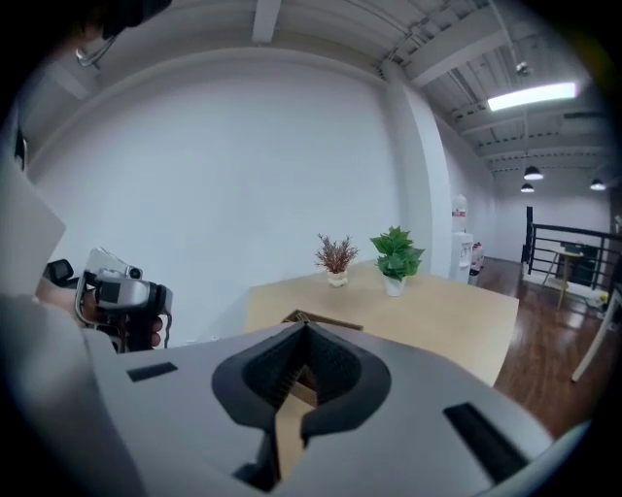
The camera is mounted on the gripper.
Along the camera's viewing axis, point (441, 236) is 1141 mm out.
The scene depth at point (310, 114) is 865 mm.
From the lens, point (181, 267) is about 735 mm away.
Out of point (335, 124) and point (207, 149), closest to the camera is point (207, 149).
The distance between the lens and point (248, 285) is 891 mm.
The distance from the camera to point (283, 270) comes out to 953 mm.
The distance separating point (335, 124) and point (310, 114) is roughly 215 mm.
